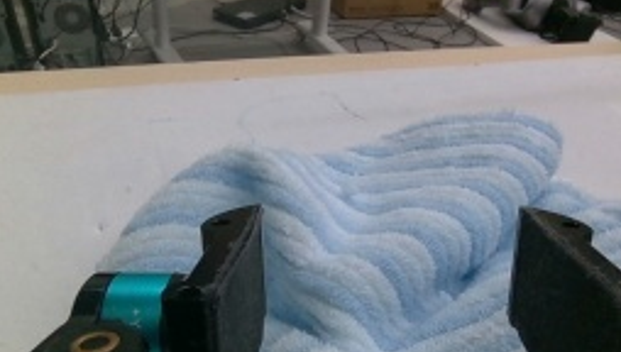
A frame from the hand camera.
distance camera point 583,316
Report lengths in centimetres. 7.5 cm
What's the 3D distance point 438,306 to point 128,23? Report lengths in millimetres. 2089 mm
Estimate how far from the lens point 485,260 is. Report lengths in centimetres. 20.7 cm
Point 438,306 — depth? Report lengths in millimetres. 189 mm
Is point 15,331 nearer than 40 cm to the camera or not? yes
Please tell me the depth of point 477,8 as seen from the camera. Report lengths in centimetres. 271.1 cm
